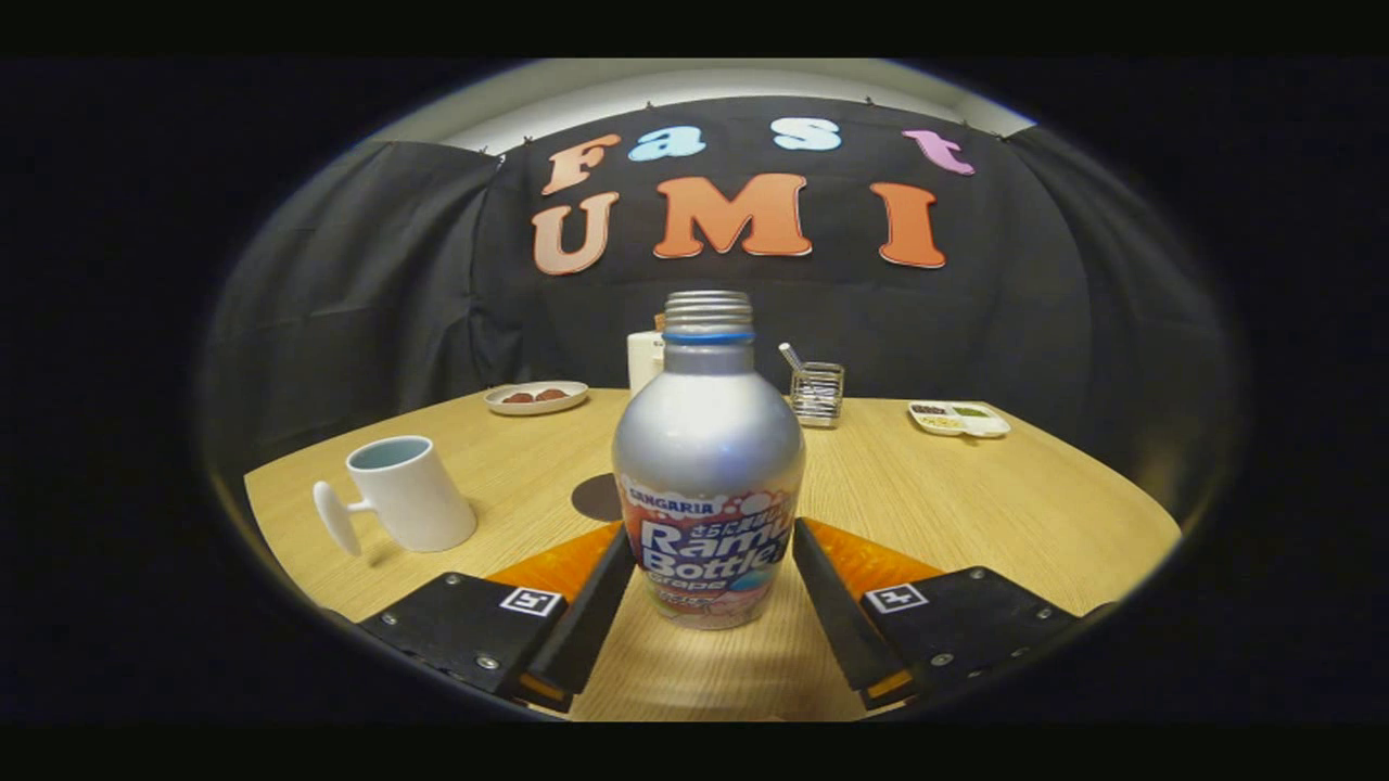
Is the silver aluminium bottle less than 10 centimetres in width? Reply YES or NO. YES.
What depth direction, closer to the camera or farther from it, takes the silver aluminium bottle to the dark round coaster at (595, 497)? Farther.
